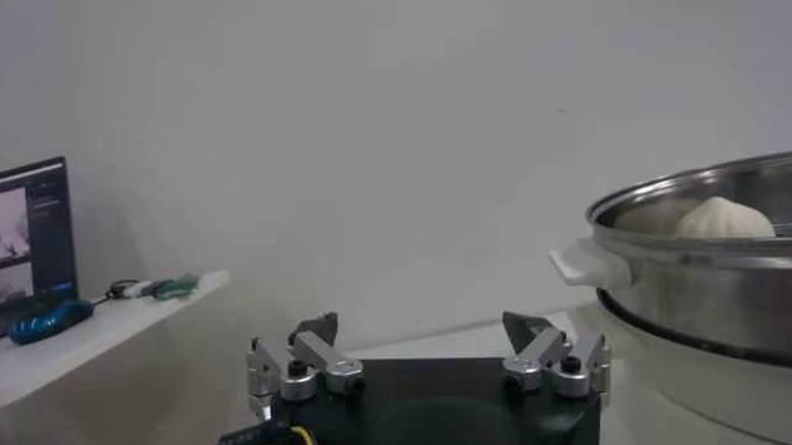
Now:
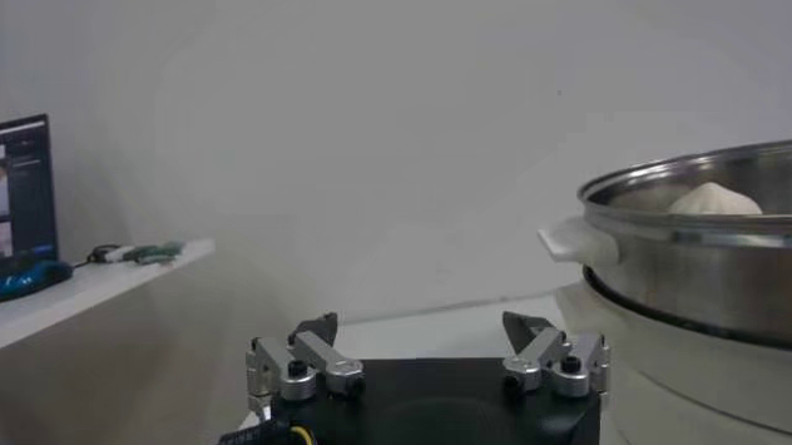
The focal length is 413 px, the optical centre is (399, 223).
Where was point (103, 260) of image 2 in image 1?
[122, 295]
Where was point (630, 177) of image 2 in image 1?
[637, 194]
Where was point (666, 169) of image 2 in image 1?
[672, 185]
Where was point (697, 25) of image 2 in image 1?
[692, 40]
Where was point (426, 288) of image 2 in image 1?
[439, 309]
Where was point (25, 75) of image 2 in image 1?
[44, 120]
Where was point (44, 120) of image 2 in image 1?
[61, 162]
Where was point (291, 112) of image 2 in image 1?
[299, 142]
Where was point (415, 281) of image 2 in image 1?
[428, 302]
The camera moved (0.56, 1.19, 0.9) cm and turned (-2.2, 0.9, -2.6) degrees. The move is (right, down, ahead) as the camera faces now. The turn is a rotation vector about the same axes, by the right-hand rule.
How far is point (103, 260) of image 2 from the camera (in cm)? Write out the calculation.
Match in image 1: (122, 295)
Lens distortion: small
Without the rotation = (122, 295) rotated by (2.2, -0.9, 2.6) degrees = (111, 267)
Shift in x = 111 - 103 = 8 px, too small to triangulate
Estimated depth ≈ 58.7 cm
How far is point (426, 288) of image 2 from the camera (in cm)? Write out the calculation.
Match in image 1: (439, 309)
Lens distortion: small
Without the rotation = (439, 309) rotated by (2.2, -0.9, 2.6) degrees = (429, 294)
Shift in y = 294 - 288 = 6 px, too small to triangulate
Estimated depth ≈ 71.7 cm
